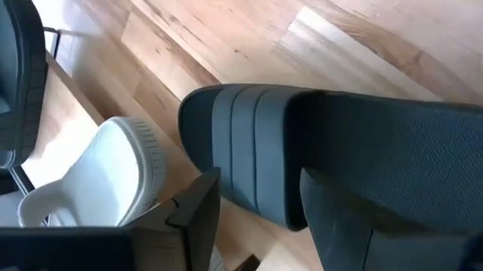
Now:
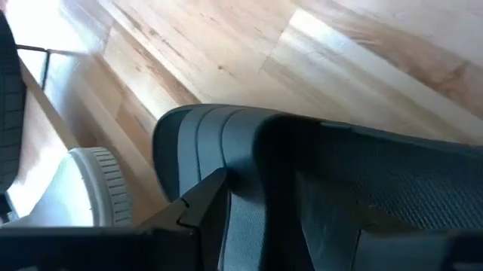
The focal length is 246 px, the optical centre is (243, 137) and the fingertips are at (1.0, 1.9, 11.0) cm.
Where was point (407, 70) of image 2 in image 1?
[383, 56]
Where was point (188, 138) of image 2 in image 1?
[223, 113]
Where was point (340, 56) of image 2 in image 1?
[335, 44]
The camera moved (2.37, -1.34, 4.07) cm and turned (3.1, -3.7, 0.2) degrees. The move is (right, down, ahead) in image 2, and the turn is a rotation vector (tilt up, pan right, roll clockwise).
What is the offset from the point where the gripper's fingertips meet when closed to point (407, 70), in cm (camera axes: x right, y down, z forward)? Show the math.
In image 1: (383, 56)
Lens distortion: small
With the camera's turn undone = (383, 56) rotated by (-3.1, 3.7, -0.2) degrees = (402, 67)
Parallax in x = 402 - 407 = -5 px, too small to triangulate
Depth ~ 11.4 cm
Right of the camera ~ 7.8 cm
Down from the camera ~ -3.2 cm
Offset = (right, down, depth) - fingertips = (7.8, -3.2, 11.4) - (1.0, 1.9, 11.0) = (6.8, -5.1, 0.4) cm
Would closing now pinch that exact spot? no
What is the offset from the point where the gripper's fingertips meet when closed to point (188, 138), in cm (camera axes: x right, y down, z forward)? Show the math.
In image 1: (223, 113)
Lens distortion: small
With the camera's turn undone = (223, 113) rotated by (-3.1, 3.7, -0.2) degrees = (239, 126)
Parallax in x = 239 - 188 = 51 px
Pixels from centre = 239 - 243 = -4 px
Depth = (focal length * move right - pixels from centre * move ahead) / parallax = (246 * 2.37 - (-4) * 4.07) / 51 = (583.02 - (-16.28)) / 51 = 599.3 / 51 = 11.8 cm
Right of the camera = (x - centre x) * depth / focal length = (188 - 243) * 11.8 / 246 = -2.6 cm
Down from the camera = (y - centre y) * depth / focal length = (138 - 137) * 11.8 / 246 = 0.0 cm
Offset = (right, down, depth) - fingertips = (-2.6, 0.0, 11.8) - (1.0, 1.9, 11.0) = (-3.6, -1.9, 0.8) cm
Would closing now pinch that exact spot? maybe
